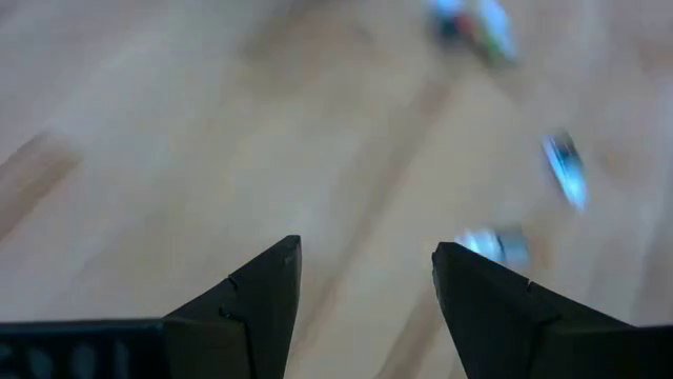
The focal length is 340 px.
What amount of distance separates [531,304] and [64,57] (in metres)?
0.221

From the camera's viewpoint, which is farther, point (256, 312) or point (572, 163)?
point (572, 163)

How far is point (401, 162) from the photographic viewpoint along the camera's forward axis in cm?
22.3

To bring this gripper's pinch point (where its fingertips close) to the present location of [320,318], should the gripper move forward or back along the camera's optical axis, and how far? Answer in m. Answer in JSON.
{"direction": "forward", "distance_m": 0.084}

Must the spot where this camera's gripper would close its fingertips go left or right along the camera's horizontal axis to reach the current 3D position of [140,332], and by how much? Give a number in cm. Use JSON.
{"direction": "left", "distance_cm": 3.0}

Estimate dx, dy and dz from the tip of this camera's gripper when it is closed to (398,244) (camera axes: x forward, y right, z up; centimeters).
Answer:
(10.6, 2.7, -1.4)

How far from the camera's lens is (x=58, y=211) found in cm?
16.0

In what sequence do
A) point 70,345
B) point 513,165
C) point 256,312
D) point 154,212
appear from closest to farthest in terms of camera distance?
point 70,345 → point 256,312 → point 154,212 → point 513,165

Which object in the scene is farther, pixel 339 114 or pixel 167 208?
pixel 339 114

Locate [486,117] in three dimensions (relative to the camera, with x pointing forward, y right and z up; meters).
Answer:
(0.251, 0.109, 0.056)

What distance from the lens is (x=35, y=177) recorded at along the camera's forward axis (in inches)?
6.24

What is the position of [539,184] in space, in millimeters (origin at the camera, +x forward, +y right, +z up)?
(260, 154, 6)

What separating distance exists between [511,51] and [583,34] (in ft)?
0.295

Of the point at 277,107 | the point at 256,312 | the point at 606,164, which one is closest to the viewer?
the point at 256,312

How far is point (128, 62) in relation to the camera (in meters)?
0.177

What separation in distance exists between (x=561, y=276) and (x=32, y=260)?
0.327 meters

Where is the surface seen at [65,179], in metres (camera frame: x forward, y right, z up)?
(0.162, -0.132, 0.007)

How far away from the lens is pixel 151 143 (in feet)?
0.578

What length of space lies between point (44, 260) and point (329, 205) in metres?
0.141

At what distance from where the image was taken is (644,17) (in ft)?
1.086

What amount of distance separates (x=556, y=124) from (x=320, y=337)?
246 millimetres

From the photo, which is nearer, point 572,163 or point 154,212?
point 154,212

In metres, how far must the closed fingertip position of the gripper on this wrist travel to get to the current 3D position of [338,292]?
0.098

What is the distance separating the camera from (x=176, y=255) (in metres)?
0.174

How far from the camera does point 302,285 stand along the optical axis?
0.193m

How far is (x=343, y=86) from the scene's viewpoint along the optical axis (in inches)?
8.51

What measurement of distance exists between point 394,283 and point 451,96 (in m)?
0.137
